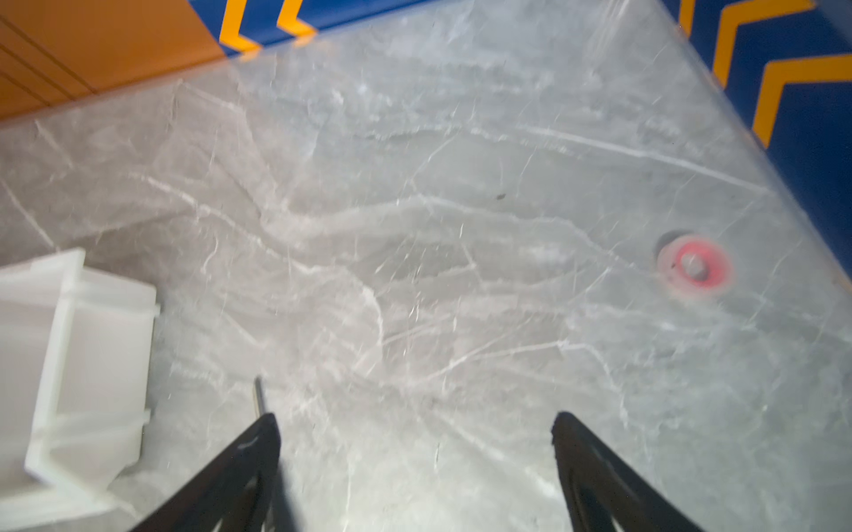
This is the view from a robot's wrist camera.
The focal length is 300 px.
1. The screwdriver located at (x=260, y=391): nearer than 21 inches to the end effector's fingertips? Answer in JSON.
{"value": true}
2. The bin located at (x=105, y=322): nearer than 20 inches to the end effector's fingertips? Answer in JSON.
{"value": true}
